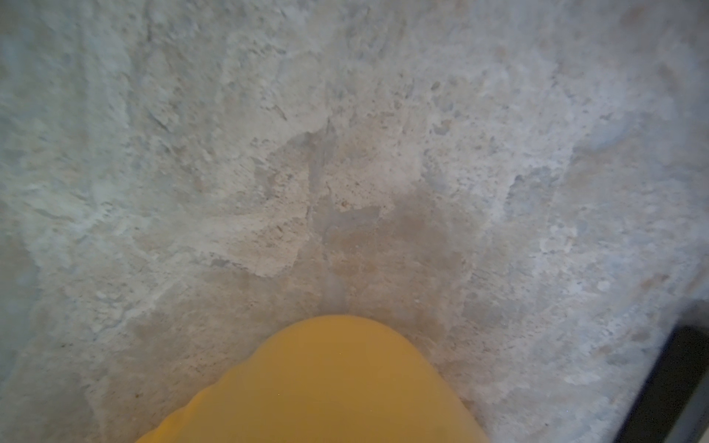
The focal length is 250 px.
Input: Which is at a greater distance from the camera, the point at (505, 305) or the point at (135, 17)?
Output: point at (505, 305)
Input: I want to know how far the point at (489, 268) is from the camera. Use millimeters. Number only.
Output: 98
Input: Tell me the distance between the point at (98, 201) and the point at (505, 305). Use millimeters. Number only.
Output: 156
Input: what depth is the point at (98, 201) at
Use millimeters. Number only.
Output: 83
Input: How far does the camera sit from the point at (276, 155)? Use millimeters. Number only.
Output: 83
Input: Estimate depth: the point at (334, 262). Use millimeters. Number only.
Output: 94
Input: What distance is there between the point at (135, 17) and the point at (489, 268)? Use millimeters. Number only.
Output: 140
